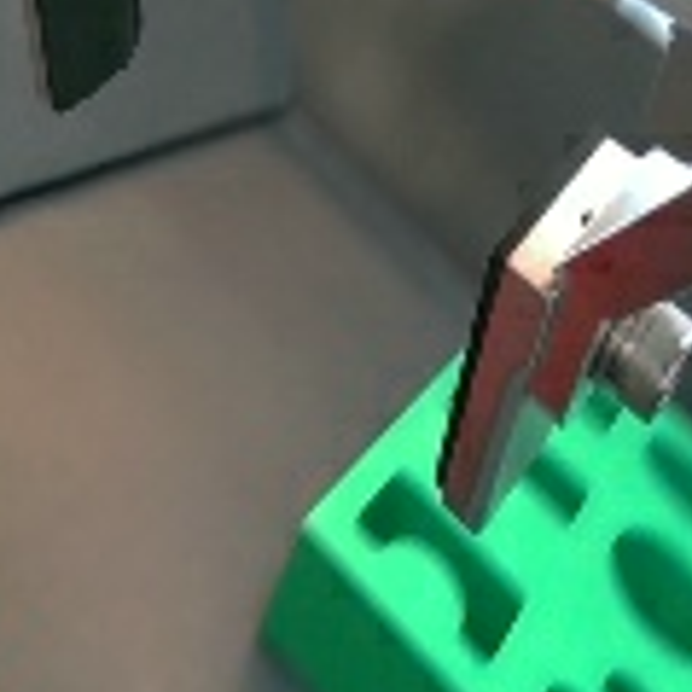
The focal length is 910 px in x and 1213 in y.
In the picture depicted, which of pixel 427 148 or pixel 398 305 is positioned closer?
pixel 398 305

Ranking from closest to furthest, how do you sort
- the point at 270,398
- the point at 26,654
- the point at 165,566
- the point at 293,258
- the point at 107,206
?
the point at 26,654, the point at 165,566, the point at 270,398, the point at 107,206, the point at 293,258

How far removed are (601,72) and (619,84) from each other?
0.01 m

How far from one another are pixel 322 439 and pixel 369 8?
25.4 centimetres

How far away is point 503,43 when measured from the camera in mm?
566

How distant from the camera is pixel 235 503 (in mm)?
393

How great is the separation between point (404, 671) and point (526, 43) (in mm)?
334

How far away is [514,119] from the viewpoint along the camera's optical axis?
0.57 meters

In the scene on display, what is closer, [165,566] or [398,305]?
[165,566]

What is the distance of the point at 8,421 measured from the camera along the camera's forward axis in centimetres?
36.3

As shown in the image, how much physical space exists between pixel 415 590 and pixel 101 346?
0.570 ft

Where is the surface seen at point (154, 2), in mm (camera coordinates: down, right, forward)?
(-152, -114, 533)

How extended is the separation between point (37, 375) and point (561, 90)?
33.1 cm

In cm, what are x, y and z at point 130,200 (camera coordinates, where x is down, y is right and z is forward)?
(-6.0, -11.8, 49.1)

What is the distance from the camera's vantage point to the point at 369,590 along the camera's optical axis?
32.5 centimetres

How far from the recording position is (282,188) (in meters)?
0.56

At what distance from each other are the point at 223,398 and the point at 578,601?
17.0cm

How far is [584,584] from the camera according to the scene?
14.92 inches

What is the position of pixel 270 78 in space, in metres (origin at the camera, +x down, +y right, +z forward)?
(-0.133, -0.051, 0.609)

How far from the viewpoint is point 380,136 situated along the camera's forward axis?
1.978ft

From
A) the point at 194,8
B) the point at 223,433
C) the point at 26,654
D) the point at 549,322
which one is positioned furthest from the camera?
the point at 194,8

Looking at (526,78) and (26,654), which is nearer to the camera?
(26,654)

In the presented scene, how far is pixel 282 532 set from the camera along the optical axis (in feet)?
1.29
